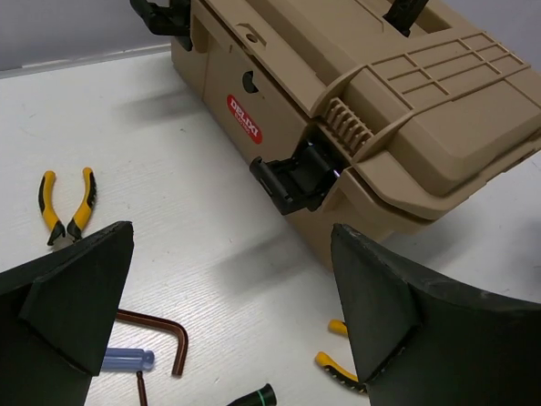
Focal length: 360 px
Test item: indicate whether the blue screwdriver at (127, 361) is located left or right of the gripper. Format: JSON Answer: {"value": "left"}
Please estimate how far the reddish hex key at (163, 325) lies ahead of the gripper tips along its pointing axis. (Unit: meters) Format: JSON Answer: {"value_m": 0.04}
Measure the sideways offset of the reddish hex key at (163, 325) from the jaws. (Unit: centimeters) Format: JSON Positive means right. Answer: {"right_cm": -7}
